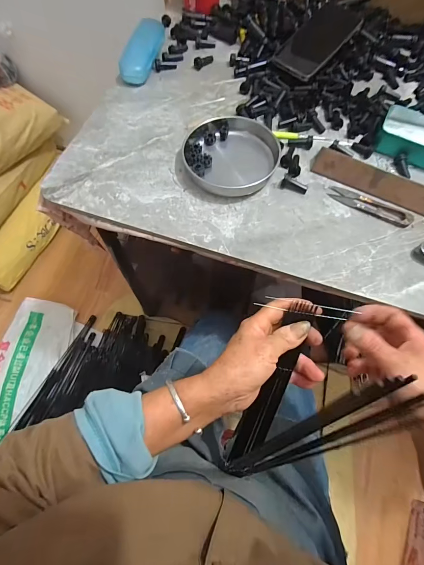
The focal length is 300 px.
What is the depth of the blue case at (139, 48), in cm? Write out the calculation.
Edge pixels: (156, 19), (125, 84)
True span ≈ 12.6 cm
Apparent span = sqrt((156 - 125)^2 + (84 - 19)^2) = 72 px
Distance = focal length * true span / apparent span = 300 * 12.6 / 72 = 52.5 cm
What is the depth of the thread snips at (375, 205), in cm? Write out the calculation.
Edge pixels: (326, 189), (412, 223)
True span ≈ 13.0 cm
Apparent span = sqrt((412 - 326)^2 + (223 - 189)^2) = 92 px
Distance = focal length * true span / apparent span = 300 * 13.0 / 92 = 42.4 cm
